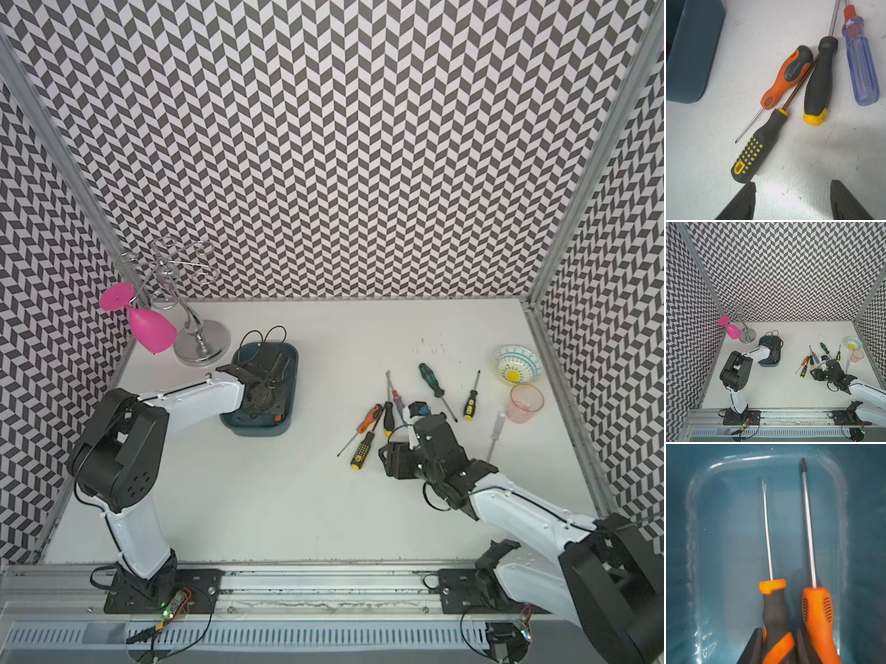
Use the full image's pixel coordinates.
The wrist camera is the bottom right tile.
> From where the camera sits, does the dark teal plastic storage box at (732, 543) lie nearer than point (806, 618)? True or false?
False.
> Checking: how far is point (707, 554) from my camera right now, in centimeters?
11 cm.
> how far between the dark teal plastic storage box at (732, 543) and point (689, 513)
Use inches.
2 in.
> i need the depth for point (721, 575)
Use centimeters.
11 cm.
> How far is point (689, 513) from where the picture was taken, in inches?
4 in.
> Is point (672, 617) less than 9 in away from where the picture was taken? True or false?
True.
